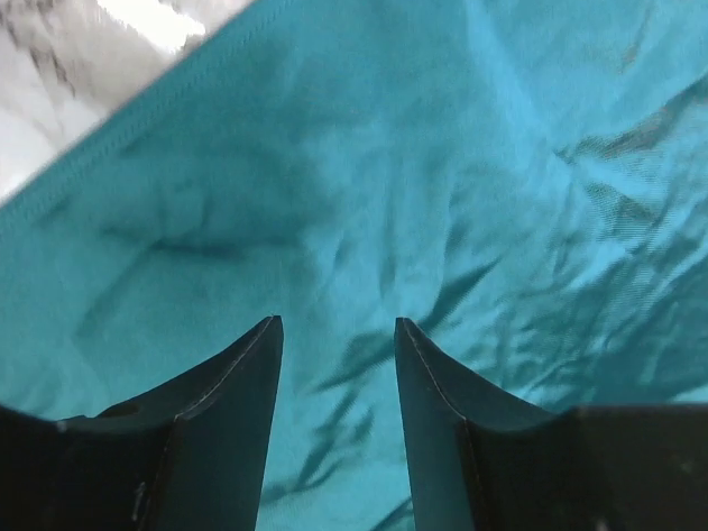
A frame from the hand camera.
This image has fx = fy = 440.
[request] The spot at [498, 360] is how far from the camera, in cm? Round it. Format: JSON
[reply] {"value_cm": 24}
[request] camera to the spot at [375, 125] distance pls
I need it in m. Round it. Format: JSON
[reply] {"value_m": 0.17}
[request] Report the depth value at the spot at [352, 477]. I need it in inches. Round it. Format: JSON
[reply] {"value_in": 10}
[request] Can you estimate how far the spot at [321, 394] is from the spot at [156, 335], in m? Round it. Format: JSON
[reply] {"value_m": 0.08}
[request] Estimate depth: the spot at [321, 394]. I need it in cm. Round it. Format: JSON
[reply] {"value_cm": 21}
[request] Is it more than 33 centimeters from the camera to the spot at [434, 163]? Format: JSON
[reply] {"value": false}
